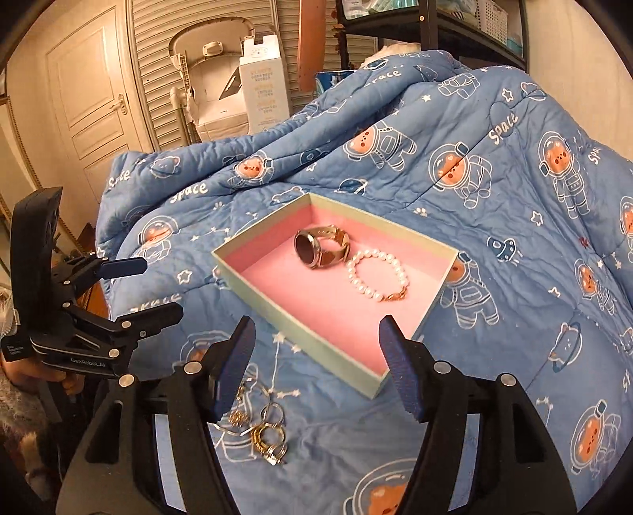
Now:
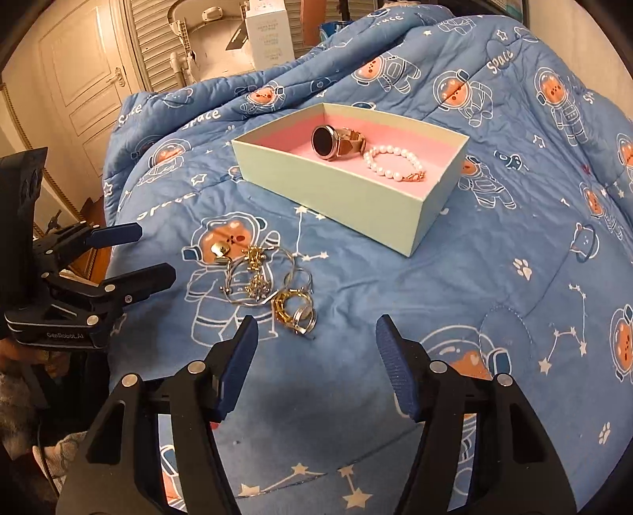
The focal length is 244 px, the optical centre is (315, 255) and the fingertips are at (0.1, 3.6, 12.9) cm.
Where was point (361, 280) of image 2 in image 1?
[324, 423]
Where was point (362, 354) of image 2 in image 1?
[320, 478]
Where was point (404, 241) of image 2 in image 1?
[369, 385]
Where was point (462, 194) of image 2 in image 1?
[443, 314]
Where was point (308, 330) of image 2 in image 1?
[279, 457]
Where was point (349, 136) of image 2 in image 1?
[333, 238]
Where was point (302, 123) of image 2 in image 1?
[286, 219]
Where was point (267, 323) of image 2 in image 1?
[247, 447]
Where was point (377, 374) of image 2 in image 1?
[331, 492]
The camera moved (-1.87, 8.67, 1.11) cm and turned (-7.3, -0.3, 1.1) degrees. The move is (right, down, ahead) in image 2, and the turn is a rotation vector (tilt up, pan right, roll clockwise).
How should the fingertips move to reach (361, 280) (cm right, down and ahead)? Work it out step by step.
Match in image 1: (324, 423)
Lens distortion: too large to triangulate
Estimated depth ≈ 15.6 cm
Right of the camera = (x - centre x) · depth / focal length = (361 - 315) · 15.6 / 244 = 2.9 cm
Down from the camera = (y - centre y) · depth / focal length = (280 - 255) · 15.6 / 244 = 1.6 cm
Offset = (right, down, depth) - fingertips = (2.9, 1.6, 15.6) - (0.1, 3.6, 12.9) = (2.8, -2.0, 2.7) cm
Between the fingers? no
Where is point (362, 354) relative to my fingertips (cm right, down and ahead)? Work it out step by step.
Match in image 1: (320, 478)
Lens distortion: too large to triangulate
Estimated depth ≈ 12.6 cm
Right of the camera ≈ 2.6 cm
Down from the camera ≈ 5.5 cm
Offset = (right, down, depth) - fingertips = (2.6, 5.5, 12.6) - (0.1, 3.6, 12.9) = (2.5, 1.9, -0.3) cm
Between the fingers? maybe
